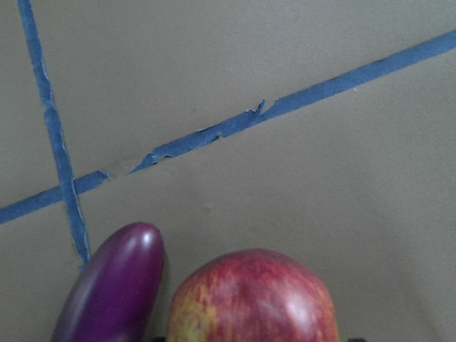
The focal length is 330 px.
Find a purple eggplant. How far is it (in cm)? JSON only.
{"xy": [110, 302], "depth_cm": 15.2}
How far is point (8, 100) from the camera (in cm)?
22.7
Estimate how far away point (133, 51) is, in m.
0.219
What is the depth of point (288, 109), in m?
0.195
